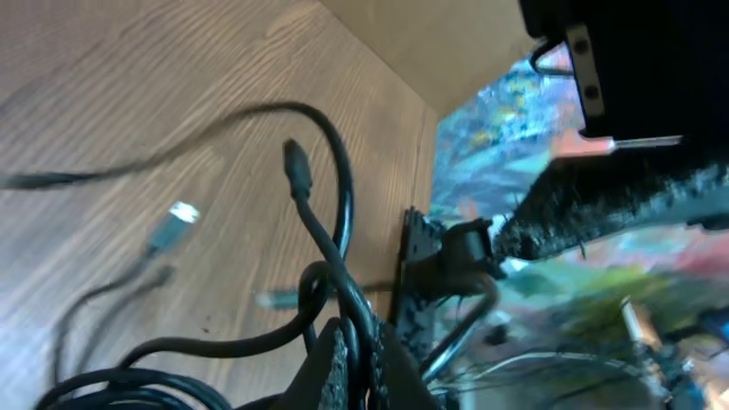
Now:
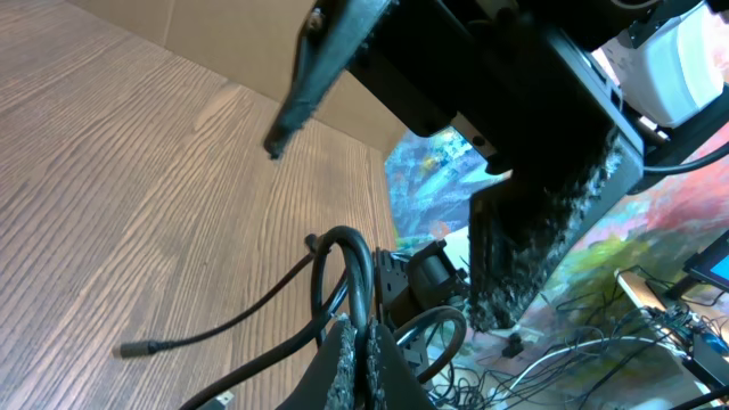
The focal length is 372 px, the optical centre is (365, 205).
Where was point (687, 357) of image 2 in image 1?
[664, 399]
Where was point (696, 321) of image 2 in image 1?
[685, 370]
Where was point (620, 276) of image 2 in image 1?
[627, 304]
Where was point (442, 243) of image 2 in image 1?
[488, 222]
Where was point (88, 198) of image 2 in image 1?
[154, 76]
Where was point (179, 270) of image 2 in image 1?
[225, 172]
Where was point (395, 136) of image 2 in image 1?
[457, 101]
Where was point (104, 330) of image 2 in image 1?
[148, 209]
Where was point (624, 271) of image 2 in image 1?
[633, 302]
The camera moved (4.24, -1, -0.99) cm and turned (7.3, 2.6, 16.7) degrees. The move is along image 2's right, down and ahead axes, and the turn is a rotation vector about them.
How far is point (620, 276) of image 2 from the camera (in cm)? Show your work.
In image 1: (627, 304)
Lens distortion: small
With the camera's turn undone = (627, 304) rotated by (-7.3, -2.6, -16.7) degrees = (634, 273)
Shift in x = 634 − 620 = 14 px
Pixels from centre = 634 − 365 = 269 px
Depth = (focal length × move right − pixels from centre × move ahead) ÷ shift = (372 × 4.24 − 269 × (-0.99)) ÷ 14 = (1577.28 − (-266.31)) ÷ 14 = 1843.59 ÷ 14 = 131.7 cm
